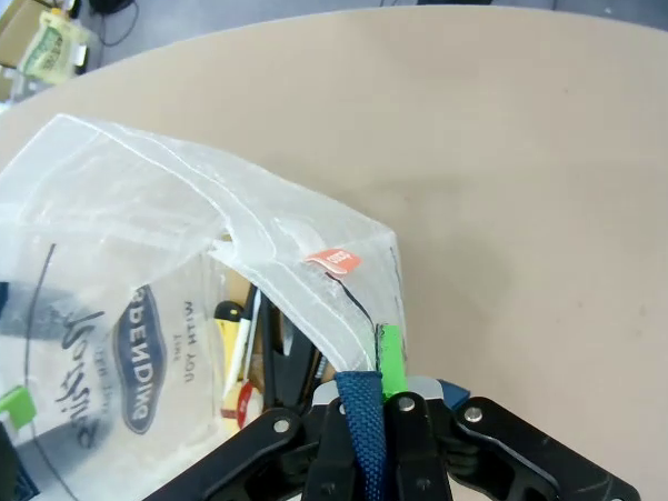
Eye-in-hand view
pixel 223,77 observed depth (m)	0.42
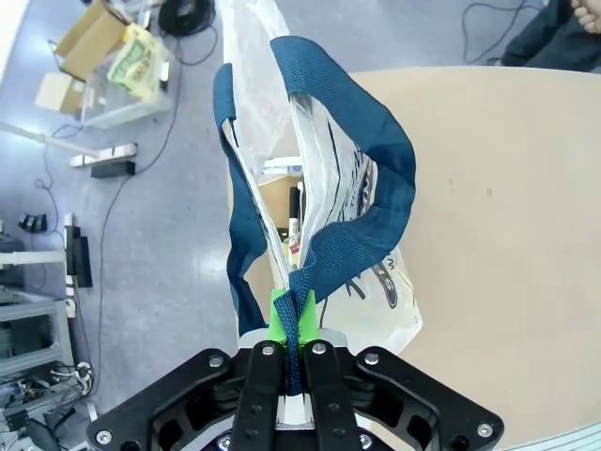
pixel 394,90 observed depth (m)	0.44
